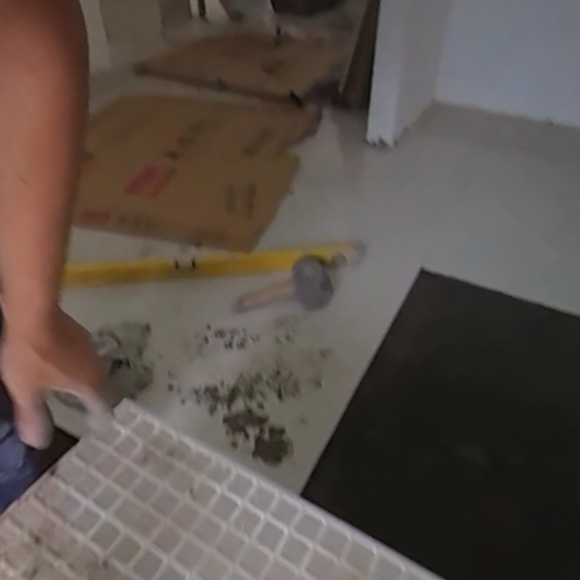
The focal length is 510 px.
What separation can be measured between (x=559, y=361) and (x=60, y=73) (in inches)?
48.65

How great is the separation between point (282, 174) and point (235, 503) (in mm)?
1252

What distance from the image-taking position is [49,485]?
547 mm

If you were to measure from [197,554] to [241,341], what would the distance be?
63.6cm

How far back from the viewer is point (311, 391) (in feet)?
3.382

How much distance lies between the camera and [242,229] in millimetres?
1534

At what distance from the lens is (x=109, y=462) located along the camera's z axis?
570 mm

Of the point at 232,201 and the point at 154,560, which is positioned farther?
the point at 232,201

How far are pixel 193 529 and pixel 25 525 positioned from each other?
0.560 feet

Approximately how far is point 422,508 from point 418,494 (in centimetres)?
3.1

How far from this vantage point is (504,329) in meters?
1.284

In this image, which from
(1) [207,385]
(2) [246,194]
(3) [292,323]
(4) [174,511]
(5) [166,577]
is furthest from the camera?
(2) [246,194]

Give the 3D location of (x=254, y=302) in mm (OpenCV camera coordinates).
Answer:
(-83, 29, 1199)

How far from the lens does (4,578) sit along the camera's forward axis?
47.8cm

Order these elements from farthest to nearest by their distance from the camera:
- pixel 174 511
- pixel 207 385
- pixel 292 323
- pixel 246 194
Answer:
pixel 246 194 > pixel 292 323 > pixel 207 385 > pixel 174 511

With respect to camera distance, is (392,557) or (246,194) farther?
(246,194)

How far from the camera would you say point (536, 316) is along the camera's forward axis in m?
1.237

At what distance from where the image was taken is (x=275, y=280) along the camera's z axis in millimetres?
1224

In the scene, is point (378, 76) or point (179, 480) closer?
point (179, 480)

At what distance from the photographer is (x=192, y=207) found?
5.451 ft

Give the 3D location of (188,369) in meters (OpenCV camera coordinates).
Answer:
(-0.214, 0.169, 1.080)

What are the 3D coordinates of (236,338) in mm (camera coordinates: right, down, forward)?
(-118, 106, 1127)

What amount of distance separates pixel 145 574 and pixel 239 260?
886 millimetres
